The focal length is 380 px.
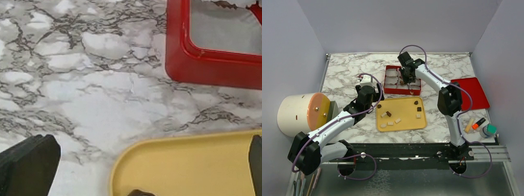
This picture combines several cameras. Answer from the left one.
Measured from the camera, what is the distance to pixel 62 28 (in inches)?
12.57

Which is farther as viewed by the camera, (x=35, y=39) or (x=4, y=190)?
(x=35, y=39)

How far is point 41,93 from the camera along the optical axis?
0.992 ft

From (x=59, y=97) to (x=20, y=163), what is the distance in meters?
0.185

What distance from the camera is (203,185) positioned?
0.294 metres

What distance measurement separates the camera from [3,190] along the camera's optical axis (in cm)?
10.8

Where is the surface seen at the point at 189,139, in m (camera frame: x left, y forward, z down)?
(-0.046, 0.295, 0.032)

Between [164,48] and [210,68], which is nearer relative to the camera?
[210,68]

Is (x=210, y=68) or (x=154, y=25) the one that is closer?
(x=210, y=68)

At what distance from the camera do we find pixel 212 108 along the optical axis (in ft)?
1.034

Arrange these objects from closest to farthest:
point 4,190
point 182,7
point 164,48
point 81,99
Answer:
point 4,190 < point 182,7 < point 81,99 < point 164,48

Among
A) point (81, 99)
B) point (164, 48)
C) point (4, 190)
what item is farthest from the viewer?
point (164, 48)

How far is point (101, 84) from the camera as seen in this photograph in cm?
31.0

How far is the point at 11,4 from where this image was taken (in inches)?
12.58

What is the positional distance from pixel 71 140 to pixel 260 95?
165 mm

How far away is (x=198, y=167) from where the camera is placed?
298 mm

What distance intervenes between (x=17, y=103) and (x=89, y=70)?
6.0 cm

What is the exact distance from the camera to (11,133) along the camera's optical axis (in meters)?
0.292

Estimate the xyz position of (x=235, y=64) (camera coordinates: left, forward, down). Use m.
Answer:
(-0.077, 0.271, -0.024)

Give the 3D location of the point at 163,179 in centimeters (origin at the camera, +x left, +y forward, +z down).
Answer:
(-2.5, 29.2, 6.3)

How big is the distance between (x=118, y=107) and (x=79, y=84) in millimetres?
36

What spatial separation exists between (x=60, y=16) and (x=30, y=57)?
0.043 metres

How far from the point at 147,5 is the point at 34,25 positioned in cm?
9.8
